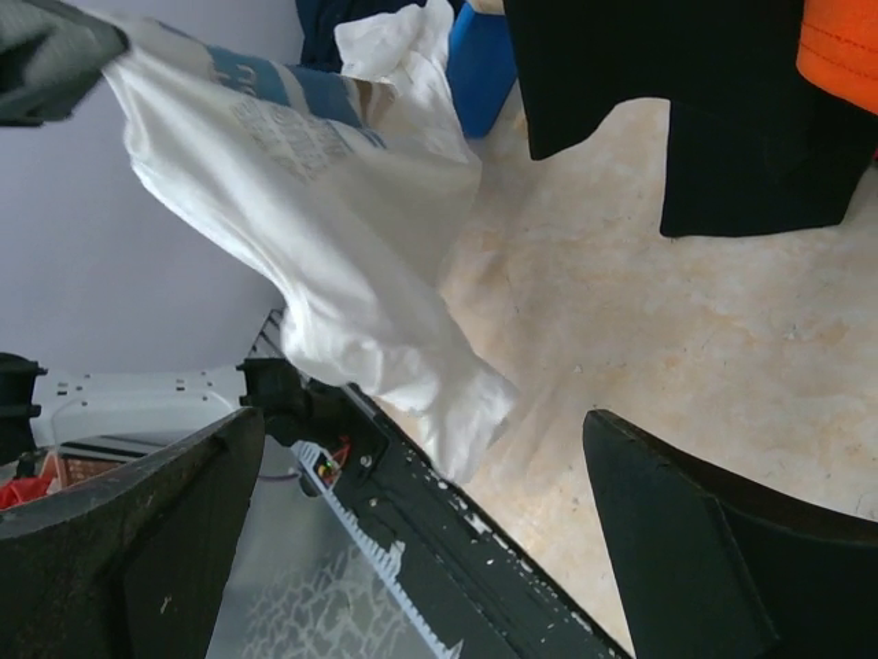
- forward distance from the gripper tips along the gripper's pointing direction to the orange garment at (840, 28): 4 in
- the black garment at (778, 150) camera range: 13 in
- the black garment at (778, 150) left/right of gripper: Right
- lateral correction for the orange garment at (840, 28): 5 in right
